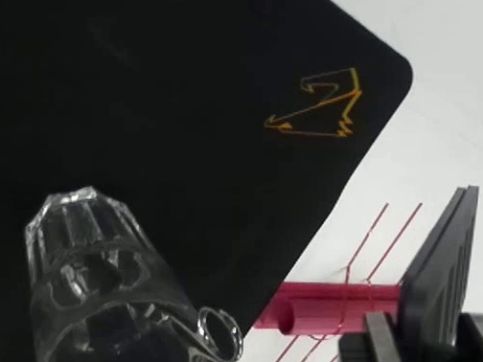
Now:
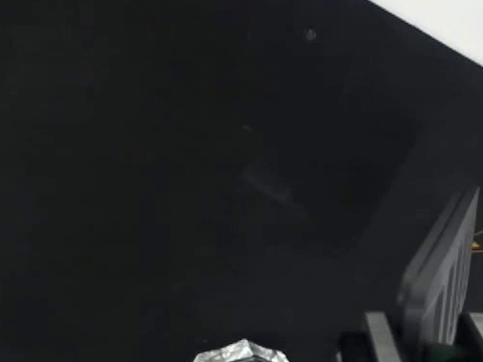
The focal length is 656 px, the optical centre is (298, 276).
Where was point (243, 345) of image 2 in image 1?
[90, 191]
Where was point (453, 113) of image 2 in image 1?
[263, 2]
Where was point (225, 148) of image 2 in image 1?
[71, 3]
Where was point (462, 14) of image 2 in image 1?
out of view
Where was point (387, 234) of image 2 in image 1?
[213, 104]
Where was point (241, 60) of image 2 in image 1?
out of view
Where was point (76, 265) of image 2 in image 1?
out of view
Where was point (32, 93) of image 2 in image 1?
out of view
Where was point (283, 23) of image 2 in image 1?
out of view
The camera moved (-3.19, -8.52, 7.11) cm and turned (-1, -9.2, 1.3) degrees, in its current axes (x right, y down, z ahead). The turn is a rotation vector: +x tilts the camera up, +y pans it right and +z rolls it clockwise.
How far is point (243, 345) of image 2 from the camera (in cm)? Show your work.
Match in image 1: (90, 191)
Lens distortion: small
Without the rotation = (90, 191) rotated by (1, 9.2, -1.3) degrees = (199, 186)
Shift in y = 186 - 345 = -159 px
Pixels from centre = 186 - 276 = -90 px
Depth = (focal length * move down - pixels from centre * move ahead) / shift = (656 * (-8.52) - (-90) * 7.11) / (-159) = (-5589.12 - (-639.9)) / (-159) = -4949.22 / (-159) = 31.1 cm
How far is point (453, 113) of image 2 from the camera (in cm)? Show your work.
Match in image 1: (263, 2)
Lens distortion: small
Without the rotation = (263, 2) rotated by (1, 9.2, -1.3) degrees = (362, -13)
Shift in y = -13 - 113 = -126 px
Pixels from centre = -13 - 276 = -289 px
Depth = (focal length * move down - pixels from centre * move ahead) / shift = (656 * (-8.52) - (-289) * 7.11) / (-126) = (-5589.12 - (-2054.79)) / (-126) = -3534.33 / (-126) = 28.1 cm
